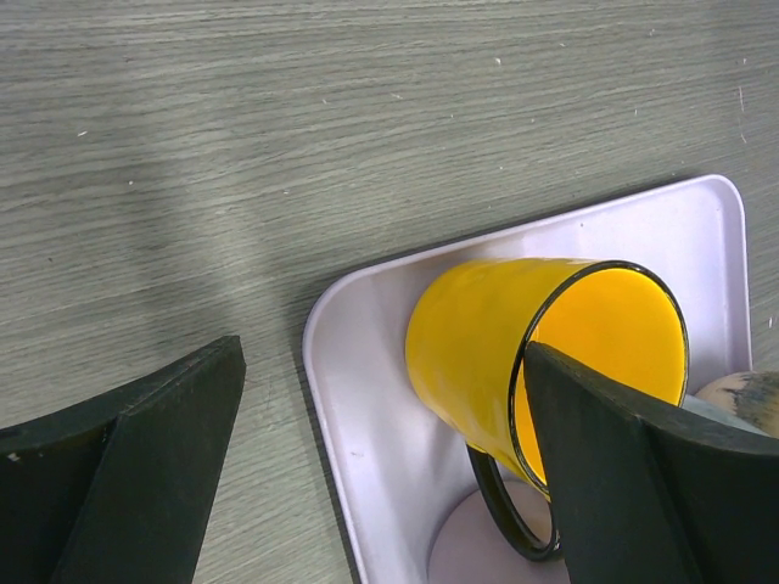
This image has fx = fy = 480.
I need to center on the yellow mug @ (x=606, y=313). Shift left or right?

right

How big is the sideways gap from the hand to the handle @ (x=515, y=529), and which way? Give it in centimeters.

right: 5.4

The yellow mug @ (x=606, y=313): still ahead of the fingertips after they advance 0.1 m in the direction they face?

Nope

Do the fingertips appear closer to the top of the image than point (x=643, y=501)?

Yep

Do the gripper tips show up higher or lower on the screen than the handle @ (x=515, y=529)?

Higher

